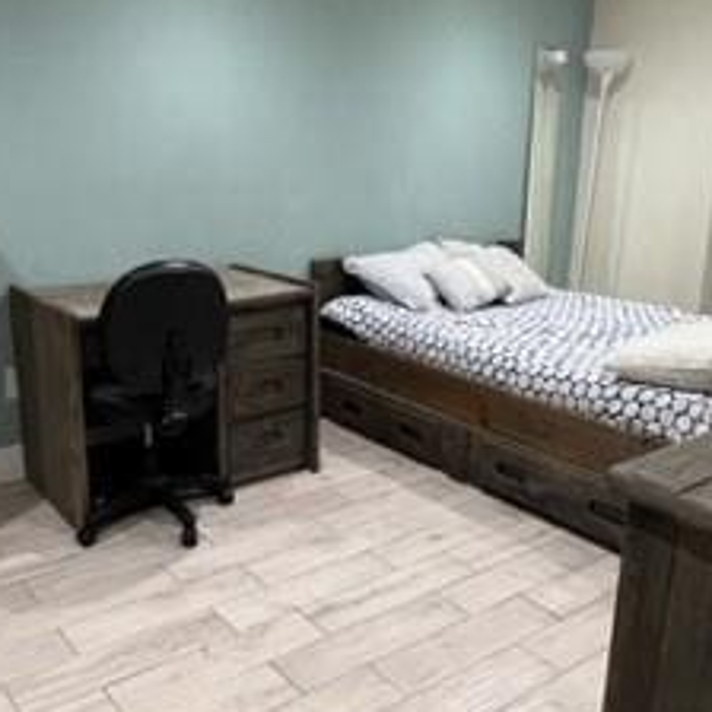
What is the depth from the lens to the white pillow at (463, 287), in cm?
394.1
